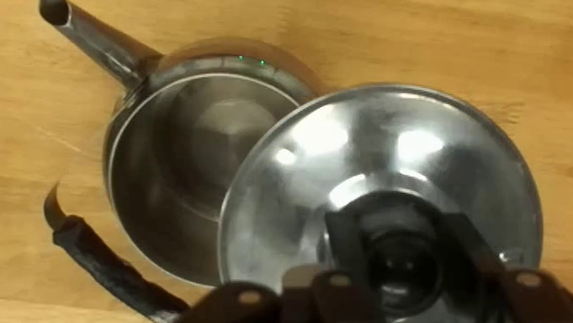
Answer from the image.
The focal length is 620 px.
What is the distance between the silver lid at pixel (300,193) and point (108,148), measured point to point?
Approximately 10.9 cm
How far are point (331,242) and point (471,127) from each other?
Approximately 5.6 cm
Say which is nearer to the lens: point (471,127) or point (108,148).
Point (471,127)
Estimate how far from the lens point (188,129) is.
Approximately 29.3 cm
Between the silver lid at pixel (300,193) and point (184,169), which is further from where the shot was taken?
Point (184,169)
